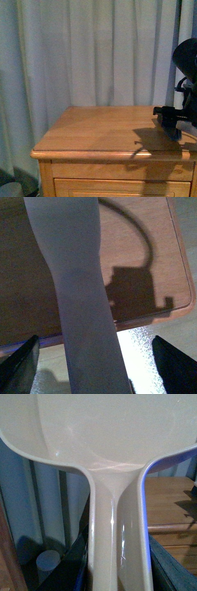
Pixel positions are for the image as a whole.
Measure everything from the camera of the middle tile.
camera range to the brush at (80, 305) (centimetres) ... 9.4
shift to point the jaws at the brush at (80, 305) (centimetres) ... 0.8 left / 2.2 up
